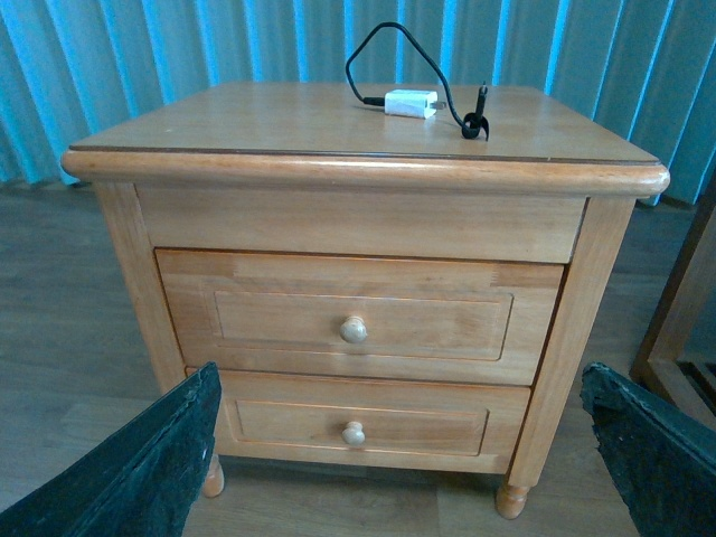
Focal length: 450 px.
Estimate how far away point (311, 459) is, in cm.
55.1
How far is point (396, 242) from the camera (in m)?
0.381
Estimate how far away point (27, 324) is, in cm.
94.4
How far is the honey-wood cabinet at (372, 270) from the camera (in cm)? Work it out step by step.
Actual span ~ 45.4 cm
Edges: (101, 210), (594, 320)
Span in pixels = sqrt((594 - 101)**2 + (320 - 210)**2) = 505 px
Depth = focal length * actual span / span in pixels = 450 * 45.4 / 505 = 40.5 cm
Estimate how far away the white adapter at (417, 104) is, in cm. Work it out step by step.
Actual span ~ 5.4 cm
Edges: (384, 104), (436, 104)
Span in pixels = 436 - 384 = 52 px
Depth = focal length * actual span / span in pixels = 450 * 5.4 / 52 = 46.7 cm
